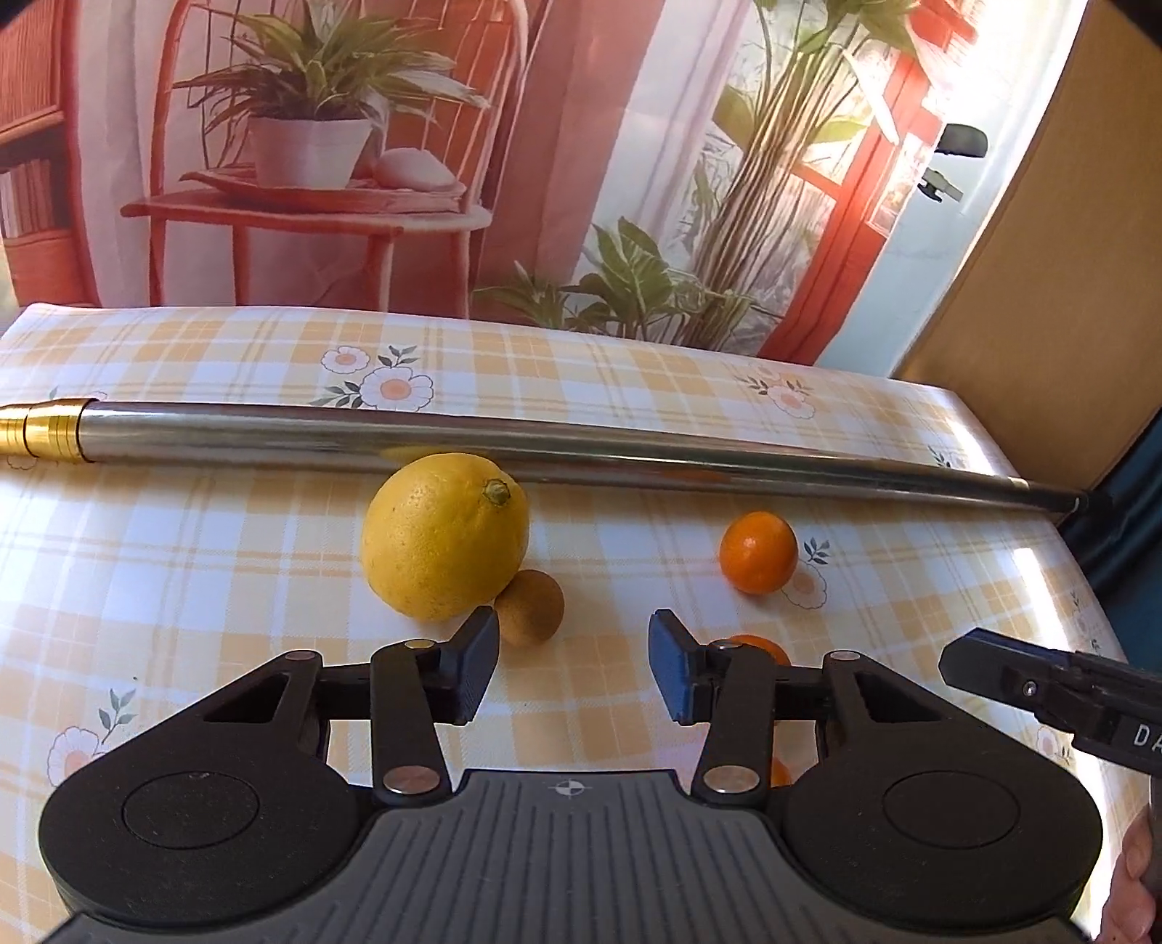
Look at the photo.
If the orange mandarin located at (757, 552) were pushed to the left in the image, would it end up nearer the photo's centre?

yes

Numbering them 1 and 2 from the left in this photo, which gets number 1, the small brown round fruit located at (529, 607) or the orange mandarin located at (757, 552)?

the small brown round fruit

